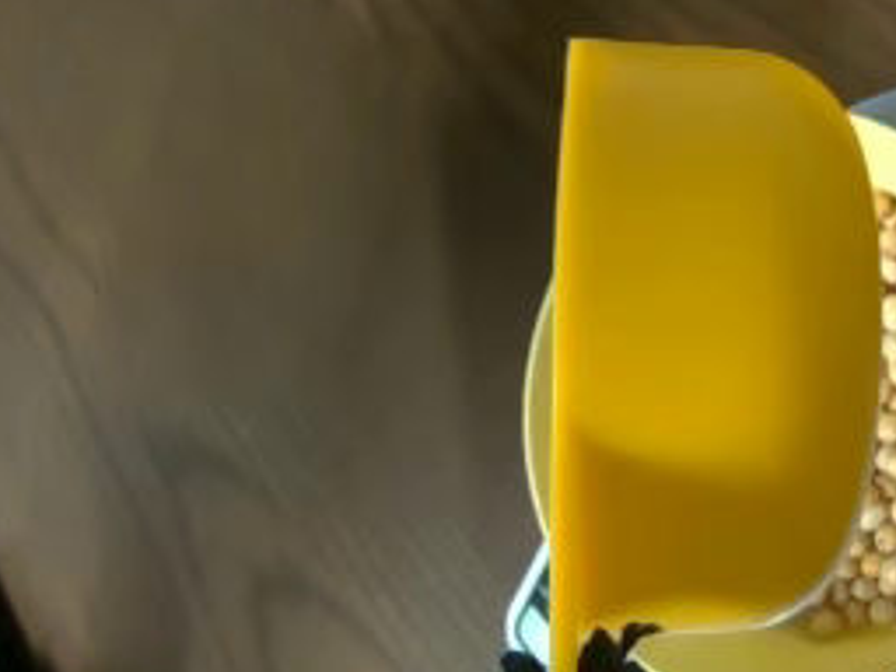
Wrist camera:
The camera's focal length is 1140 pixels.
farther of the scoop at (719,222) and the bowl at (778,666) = The bowl.
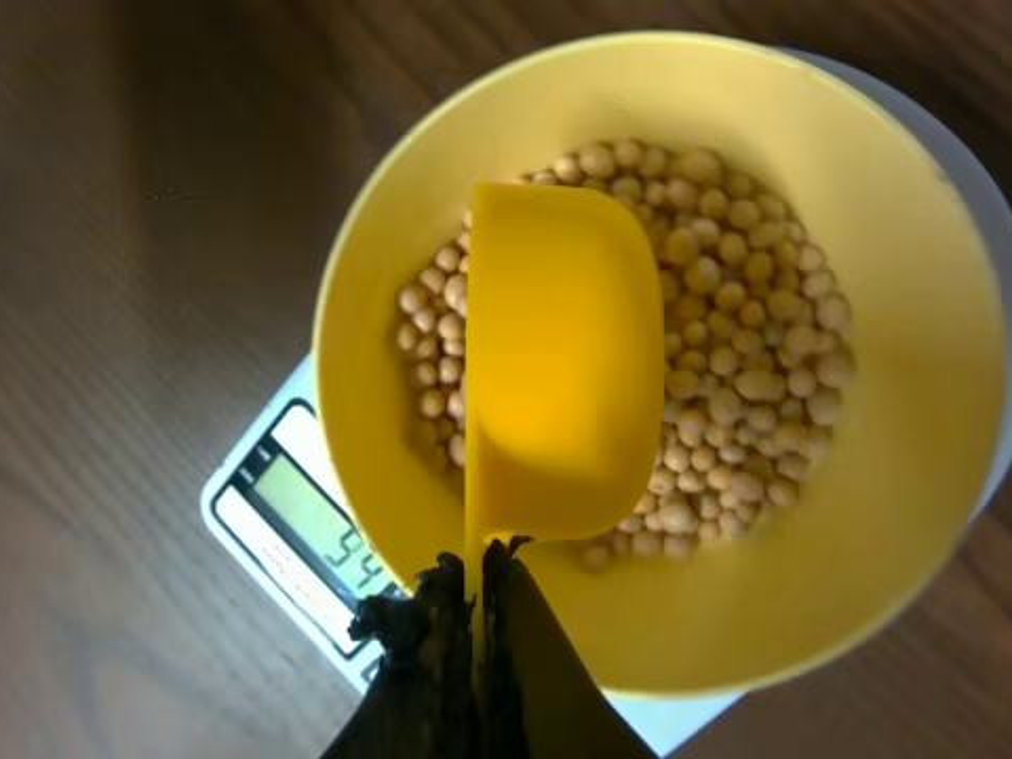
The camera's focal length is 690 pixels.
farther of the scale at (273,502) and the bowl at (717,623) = The scale.
